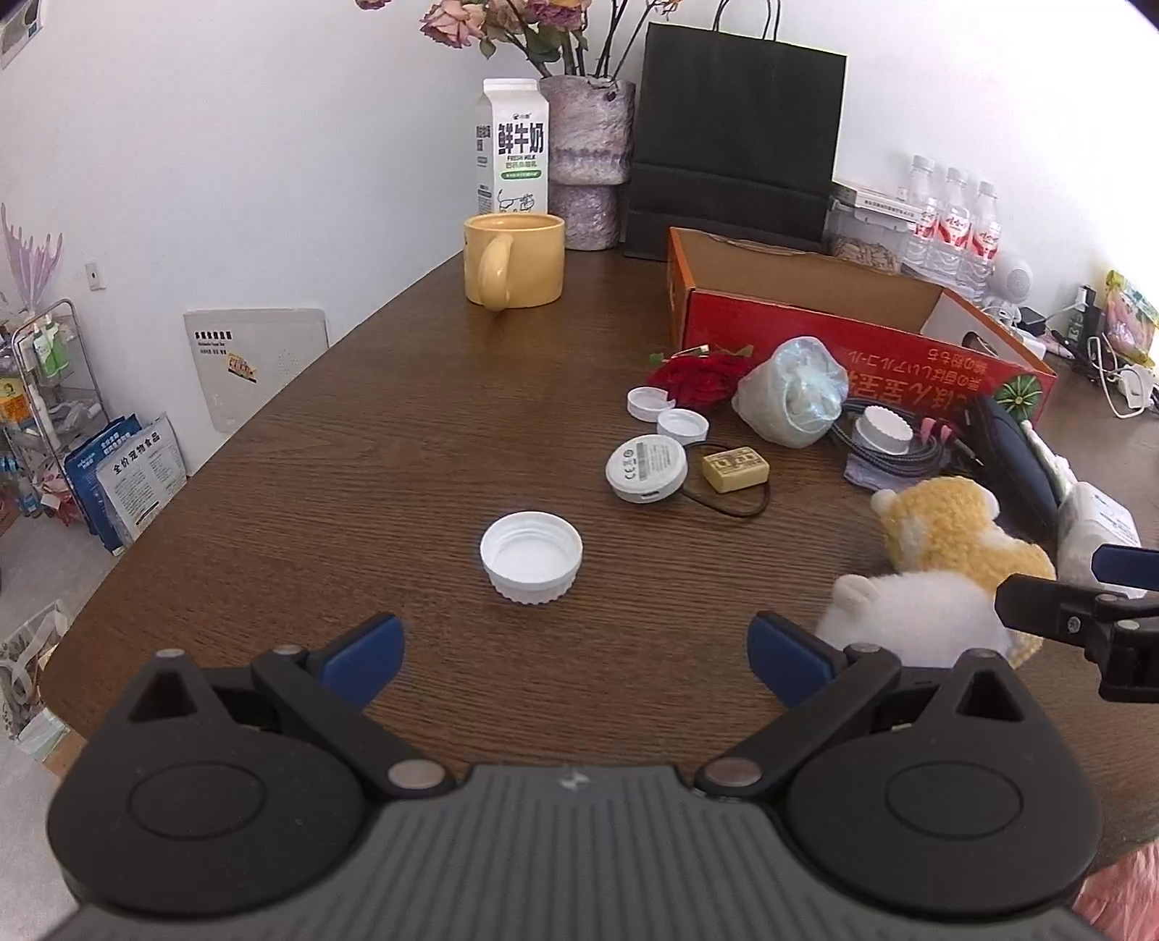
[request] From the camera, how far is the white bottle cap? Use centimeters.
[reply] 21.4 cm
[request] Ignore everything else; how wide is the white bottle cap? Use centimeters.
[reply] 4.1 cm
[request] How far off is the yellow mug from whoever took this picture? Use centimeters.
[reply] 44.7 cm
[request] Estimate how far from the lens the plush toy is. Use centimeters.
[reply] 16.8 cm
